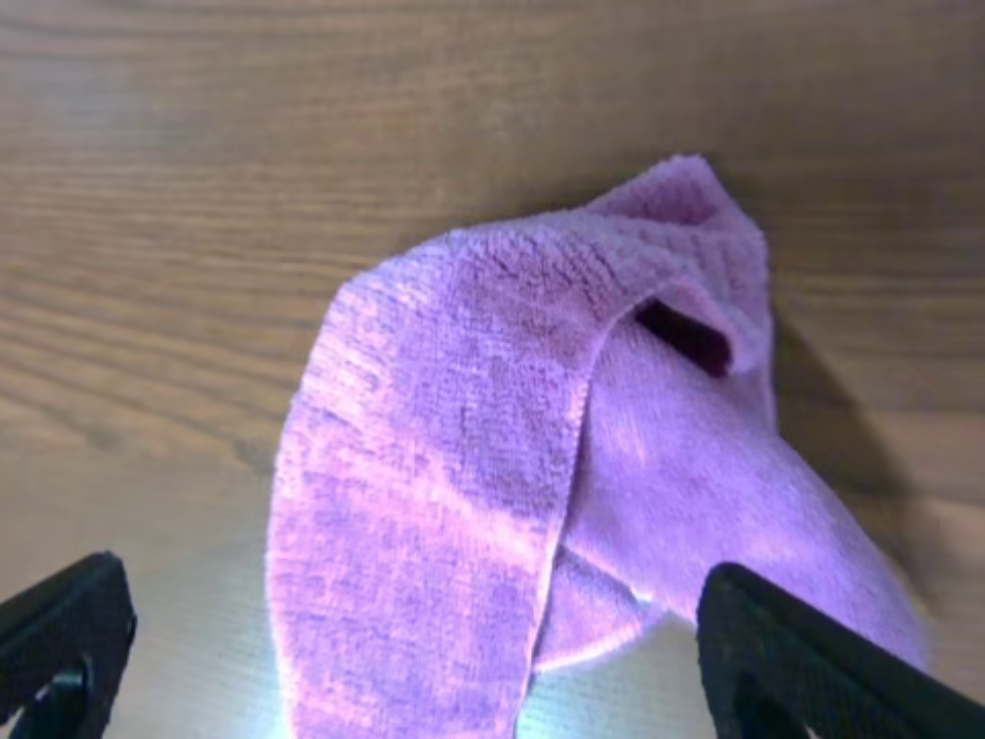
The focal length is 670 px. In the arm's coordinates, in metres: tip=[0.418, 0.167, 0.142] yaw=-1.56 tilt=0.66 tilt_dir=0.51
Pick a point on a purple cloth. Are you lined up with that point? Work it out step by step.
Purple cloth: pixel (534, 458)
Going straight down, the gripper lands at: (537, 533)
Gap right in the image ≈ 0.001 m
Gap up in the image ≈ 0.021 m
Image right, in the arm's axes = (cos(yaw), sin(yaw)) = (cos(-1.56), sin(-1.56)) = (0.011, -1.000)
Image up, in the arm's axes = (-sin(yaw), cos(yaw)) = (1.000, 0.011)
Move = gap right × image right + gap up × image up = 0.001 × (0.011, -1.000) + 0.021 × (1.000, 0.011) = (0.021, -0.001) m
Goal = tip + move = (0.418, 0.167) + (0.021, -0.001) = (0.439, 0.166) m
Length of the move = √(0.021² + (-0.001)²) = 0.021 m
Lined up (within 0.02 m)? 0.021 ≥ 0.02, so no
